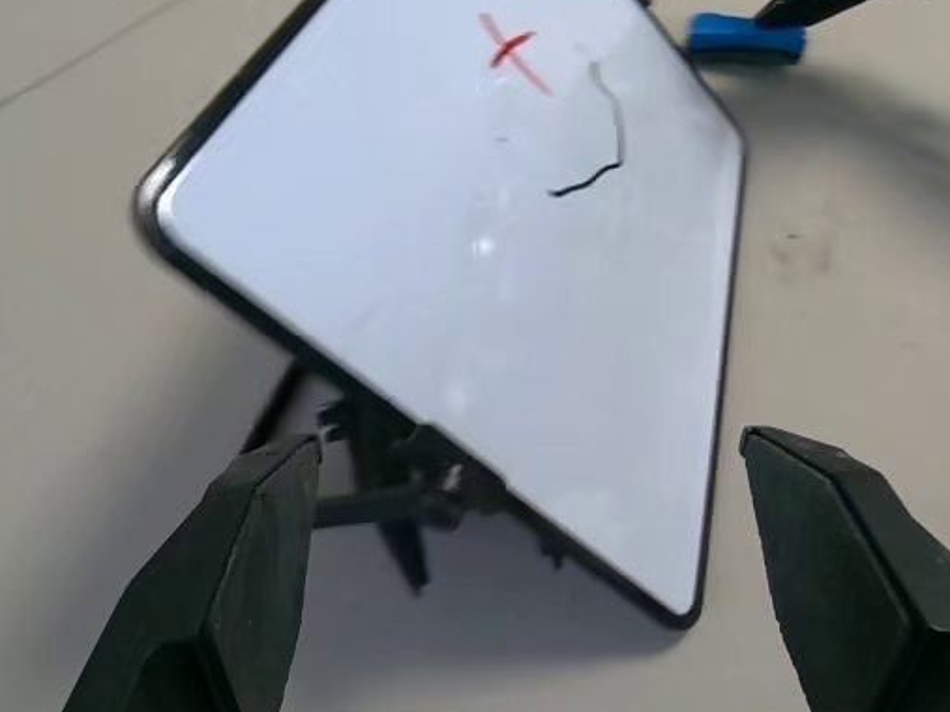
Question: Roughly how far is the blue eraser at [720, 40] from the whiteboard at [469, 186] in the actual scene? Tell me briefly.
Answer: approx 0.301 m

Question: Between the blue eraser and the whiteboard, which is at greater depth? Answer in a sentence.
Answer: I think the blue eraser.

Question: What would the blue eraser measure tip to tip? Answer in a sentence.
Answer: It comes to about 0.069 m.

